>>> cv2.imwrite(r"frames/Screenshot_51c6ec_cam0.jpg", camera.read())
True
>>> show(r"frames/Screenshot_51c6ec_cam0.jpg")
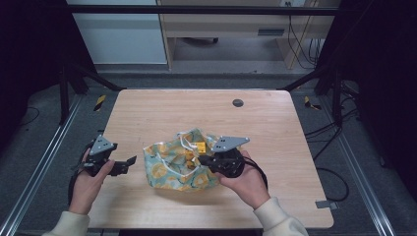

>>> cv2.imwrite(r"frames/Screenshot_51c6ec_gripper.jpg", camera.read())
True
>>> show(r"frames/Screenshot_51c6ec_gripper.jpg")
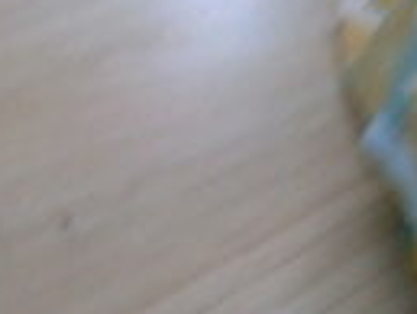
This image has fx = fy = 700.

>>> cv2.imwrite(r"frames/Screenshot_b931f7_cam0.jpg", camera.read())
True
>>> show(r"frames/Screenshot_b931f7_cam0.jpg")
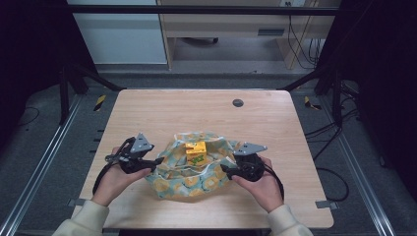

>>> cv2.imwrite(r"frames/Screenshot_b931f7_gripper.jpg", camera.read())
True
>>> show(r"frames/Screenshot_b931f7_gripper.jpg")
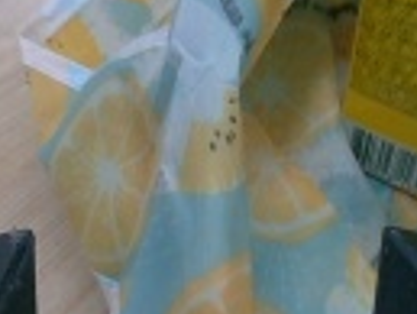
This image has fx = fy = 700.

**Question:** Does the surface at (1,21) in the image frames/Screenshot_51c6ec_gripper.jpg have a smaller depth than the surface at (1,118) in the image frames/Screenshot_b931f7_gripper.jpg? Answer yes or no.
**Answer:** No.

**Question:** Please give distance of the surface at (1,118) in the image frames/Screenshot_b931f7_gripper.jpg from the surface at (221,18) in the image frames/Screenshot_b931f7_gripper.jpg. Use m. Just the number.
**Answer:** 0.106

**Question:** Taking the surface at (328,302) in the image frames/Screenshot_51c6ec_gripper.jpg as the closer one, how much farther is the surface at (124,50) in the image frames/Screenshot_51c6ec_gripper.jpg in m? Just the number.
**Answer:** 0.077

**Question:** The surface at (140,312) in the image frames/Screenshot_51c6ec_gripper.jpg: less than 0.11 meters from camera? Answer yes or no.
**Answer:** No.

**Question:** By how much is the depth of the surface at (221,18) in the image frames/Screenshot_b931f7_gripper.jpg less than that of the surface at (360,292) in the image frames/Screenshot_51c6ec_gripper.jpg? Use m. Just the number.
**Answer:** 0.036

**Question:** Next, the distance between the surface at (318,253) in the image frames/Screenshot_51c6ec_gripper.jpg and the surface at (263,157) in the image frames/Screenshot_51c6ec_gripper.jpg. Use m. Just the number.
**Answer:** 0.043

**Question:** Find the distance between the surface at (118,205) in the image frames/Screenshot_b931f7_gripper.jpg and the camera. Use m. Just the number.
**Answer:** 0.187

